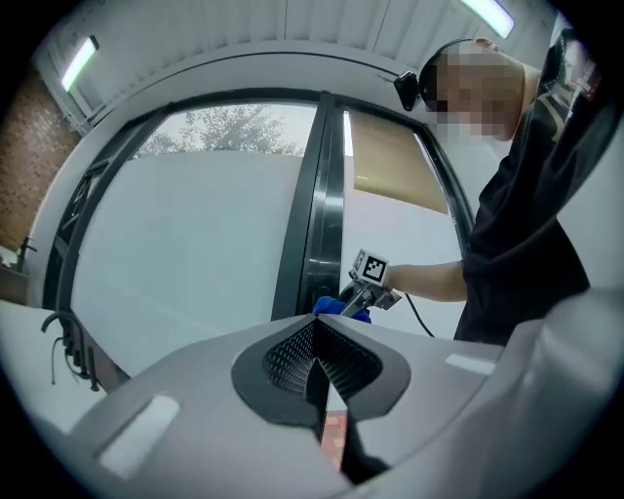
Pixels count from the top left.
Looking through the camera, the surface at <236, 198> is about 21 inches away.
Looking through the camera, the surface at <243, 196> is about 21 inches away.
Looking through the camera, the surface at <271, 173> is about 23 inches away.
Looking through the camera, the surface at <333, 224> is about 20 inches away.
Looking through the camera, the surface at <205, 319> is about 16 inches away.
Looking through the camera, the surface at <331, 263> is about 18 inches away.
